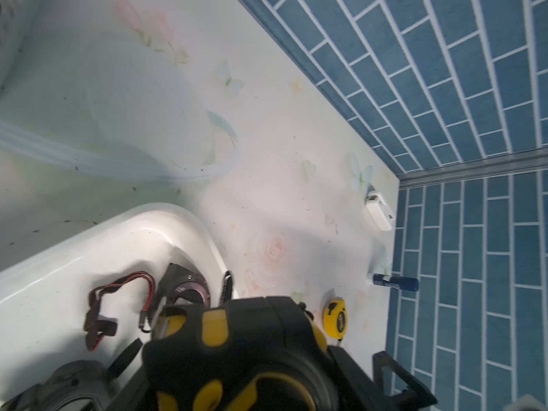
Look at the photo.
the depth at the black-and-yellow tape measure near (235,355)? Round it. Answer in a sentence.
Answer: In camera coordinates, the black-and-yellow tape measure near (235,355) has a depth of 7 cm.
Please report the distance between the lens and the yellow measure near (335,318). Round it. Answer in a sentence.
Answer: The yellow measure near (335,318) sits 41 cm from the camera.
How much extra depth does the spot at (416,162) have over the spot at (246,15)? Round it. Answer in a sentence.
Answer: Subtracting the depth of the spot at (246,15) from that of the spot at (416,162) gives 34 cm.
